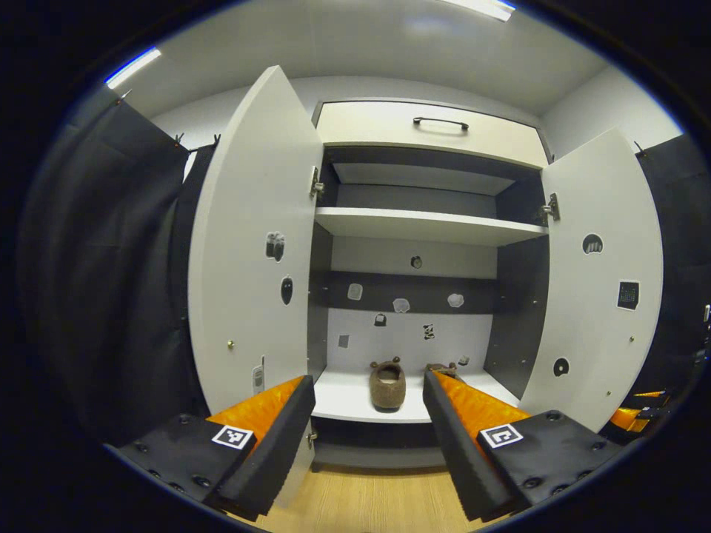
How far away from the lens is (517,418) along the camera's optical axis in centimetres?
6.7

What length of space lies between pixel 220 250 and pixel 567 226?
537mm

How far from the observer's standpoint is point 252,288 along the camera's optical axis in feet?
0.775

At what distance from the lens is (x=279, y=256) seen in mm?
298

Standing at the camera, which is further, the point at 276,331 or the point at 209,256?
the point at 276,331

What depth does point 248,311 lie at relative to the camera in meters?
0.225

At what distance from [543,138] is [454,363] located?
78.7 cm

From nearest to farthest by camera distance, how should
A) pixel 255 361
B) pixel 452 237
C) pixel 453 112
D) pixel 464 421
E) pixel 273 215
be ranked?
pixel 464 421 → pixel 255 361 → pixel 273 215 → pixel 453 112 → pixel 452 237

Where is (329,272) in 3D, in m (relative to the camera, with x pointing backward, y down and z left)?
(-0.703, 0.019, 0.077)

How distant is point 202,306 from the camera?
6.15 inches

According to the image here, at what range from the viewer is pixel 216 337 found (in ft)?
0.559

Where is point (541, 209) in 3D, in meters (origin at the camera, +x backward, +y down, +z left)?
(-0.406, -0.154, -0.422)

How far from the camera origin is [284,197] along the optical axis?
0.294 m

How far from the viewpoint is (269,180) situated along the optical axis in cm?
25.0

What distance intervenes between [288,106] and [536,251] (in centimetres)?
59.4

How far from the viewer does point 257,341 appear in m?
0.240

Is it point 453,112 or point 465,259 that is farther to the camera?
point 465,259

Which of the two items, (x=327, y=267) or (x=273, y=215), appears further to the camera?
(x=327, y=267)

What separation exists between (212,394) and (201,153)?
1.427 meters

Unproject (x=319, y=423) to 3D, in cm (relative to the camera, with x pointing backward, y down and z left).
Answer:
(-58.6, 55.6, 12.2)

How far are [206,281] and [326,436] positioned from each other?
2.123 ft

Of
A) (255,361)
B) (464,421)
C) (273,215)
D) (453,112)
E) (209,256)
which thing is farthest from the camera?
(453,112)

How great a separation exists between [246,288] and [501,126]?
633 mm
